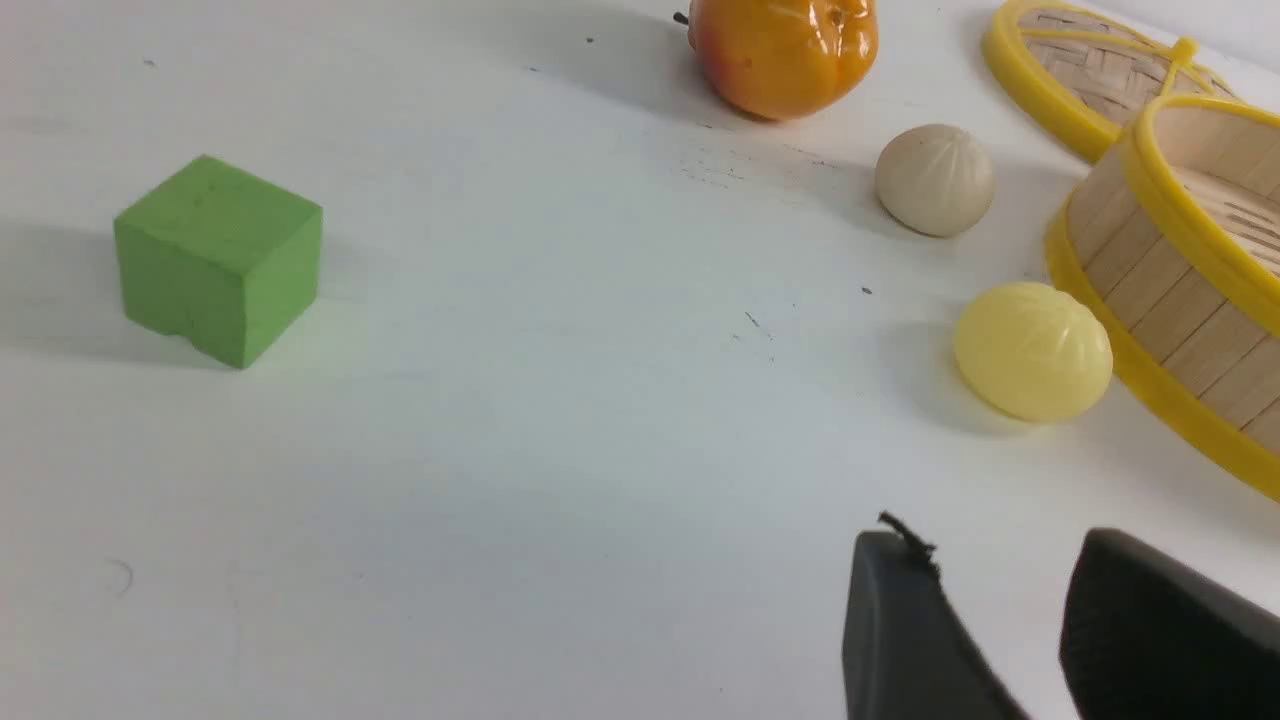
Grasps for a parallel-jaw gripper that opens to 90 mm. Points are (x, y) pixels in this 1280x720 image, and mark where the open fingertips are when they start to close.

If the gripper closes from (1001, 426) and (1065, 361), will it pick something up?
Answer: Yes

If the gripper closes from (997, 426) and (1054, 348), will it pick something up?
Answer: Yes

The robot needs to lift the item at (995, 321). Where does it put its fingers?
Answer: [[970, 293], [1040, 459]]

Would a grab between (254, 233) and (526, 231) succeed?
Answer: No

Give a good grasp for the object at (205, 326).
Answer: [[57, 296], [365, 269]]

